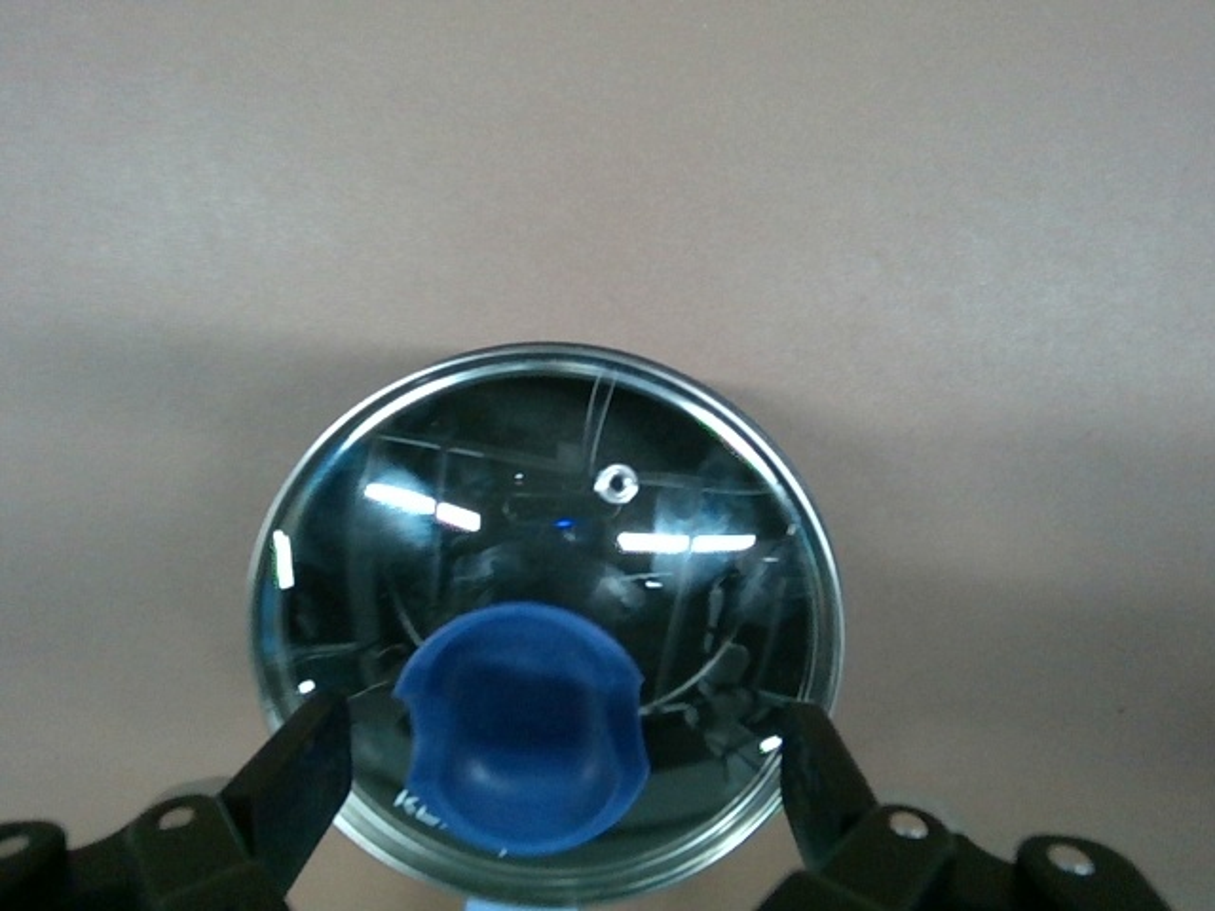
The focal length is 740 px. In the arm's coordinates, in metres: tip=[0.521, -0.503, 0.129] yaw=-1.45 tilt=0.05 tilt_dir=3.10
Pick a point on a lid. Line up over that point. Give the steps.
Lid: at (576, 479)
Spot straight below the gripper: (567, 737)
Gap right in the image ≈ 0.001 m
Gap up in the image ≈ 0.053 m
Image right, in the arm's axes = (cos(yaw), sin(yaw)) = (cos(-1.45), sin(-1.45)) = (0.121, -0.993)
Image up, in the arm's axes = (-sin(yaw), cos(yaw)) = (0.993, 0.121)
Move = gap right × image right + gap up × image up = 0.001 × (0.121, -0.993) + 0.053 × (0.993, 0.121) = (0.053, 0.005) m
Goal = tip + move = (0.521, -0.503) + (0.053, 0.005) = (0.574, -0.498) m
Length of the move = √(0.053² + 0.005²) = 0.053 m
Lined up before moving (within 0.02 m)? 0.053 ≥ 0.02, so no
